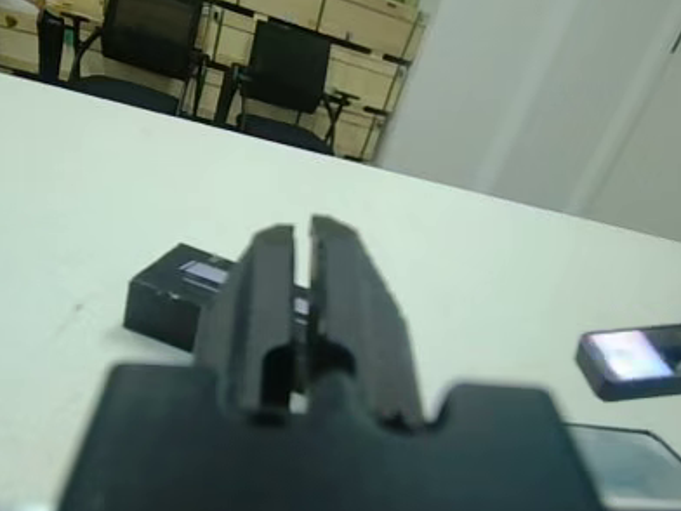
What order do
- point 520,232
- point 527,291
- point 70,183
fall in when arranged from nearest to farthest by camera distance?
point 70,183 < point 527,291 < point 520,232

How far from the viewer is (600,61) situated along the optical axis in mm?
2709

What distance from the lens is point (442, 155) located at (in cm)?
285.8

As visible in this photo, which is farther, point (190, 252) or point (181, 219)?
point (181, 219)

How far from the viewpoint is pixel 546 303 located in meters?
0.430

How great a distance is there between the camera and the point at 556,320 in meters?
0.402

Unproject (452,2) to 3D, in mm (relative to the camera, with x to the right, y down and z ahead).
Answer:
(529, -1204, 2550)

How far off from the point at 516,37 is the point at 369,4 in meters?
0.743

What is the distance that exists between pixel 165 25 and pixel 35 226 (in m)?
2.211

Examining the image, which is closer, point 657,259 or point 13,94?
point 13,94

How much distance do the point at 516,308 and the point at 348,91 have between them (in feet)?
8.286

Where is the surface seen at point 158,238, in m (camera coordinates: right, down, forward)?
(-0.115, -0.011, 0.317)

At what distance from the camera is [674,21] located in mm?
2640

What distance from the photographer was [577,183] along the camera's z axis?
296.9 centimetres

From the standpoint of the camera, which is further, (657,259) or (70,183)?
(657,259)

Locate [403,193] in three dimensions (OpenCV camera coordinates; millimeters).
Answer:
(74, -72, 614)

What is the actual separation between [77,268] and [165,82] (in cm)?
239.4

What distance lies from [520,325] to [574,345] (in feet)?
0.125

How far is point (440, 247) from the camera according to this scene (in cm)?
47.4

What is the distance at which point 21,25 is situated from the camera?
2340mm

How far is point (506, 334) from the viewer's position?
0.351 meters

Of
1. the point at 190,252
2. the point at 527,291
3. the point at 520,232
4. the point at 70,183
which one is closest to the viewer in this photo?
the point at 190,252

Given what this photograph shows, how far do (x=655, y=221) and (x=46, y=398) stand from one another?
2752 millimetres
